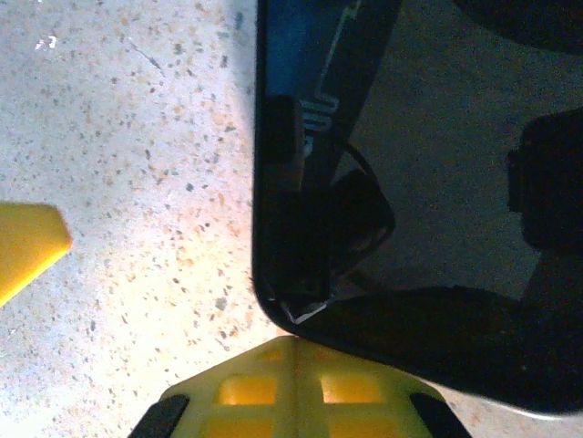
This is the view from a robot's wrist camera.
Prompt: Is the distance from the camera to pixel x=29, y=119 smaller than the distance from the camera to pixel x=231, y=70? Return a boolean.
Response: False

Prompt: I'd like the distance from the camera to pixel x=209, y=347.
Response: 0.118 metres.

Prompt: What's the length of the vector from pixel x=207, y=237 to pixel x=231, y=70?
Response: 0.051 metres.

